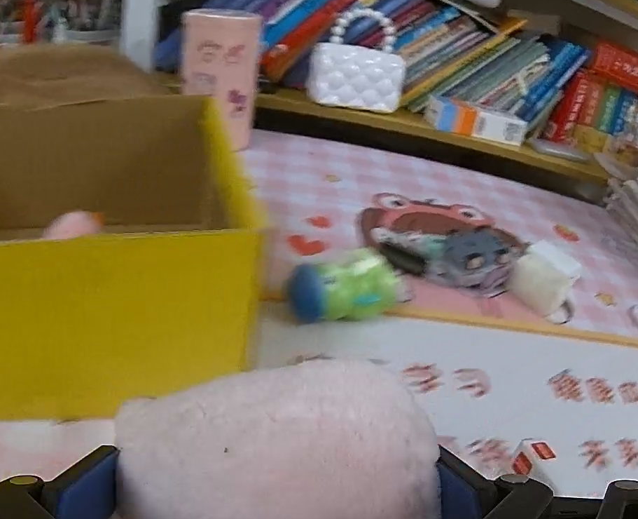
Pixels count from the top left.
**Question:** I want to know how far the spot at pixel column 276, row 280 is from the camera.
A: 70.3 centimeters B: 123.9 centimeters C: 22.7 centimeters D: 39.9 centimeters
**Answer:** D

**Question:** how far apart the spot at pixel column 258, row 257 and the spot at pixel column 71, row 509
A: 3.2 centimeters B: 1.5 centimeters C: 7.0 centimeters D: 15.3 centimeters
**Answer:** D

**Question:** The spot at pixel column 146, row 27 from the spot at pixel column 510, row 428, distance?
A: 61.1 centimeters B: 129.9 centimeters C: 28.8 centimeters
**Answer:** A

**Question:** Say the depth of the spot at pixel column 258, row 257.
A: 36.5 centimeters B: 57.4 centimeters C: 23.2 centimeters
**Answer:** C

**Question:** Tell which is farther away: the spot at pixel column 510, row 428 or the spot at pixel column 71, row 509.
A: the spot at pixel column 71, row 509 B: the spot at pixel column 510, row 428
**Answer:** B

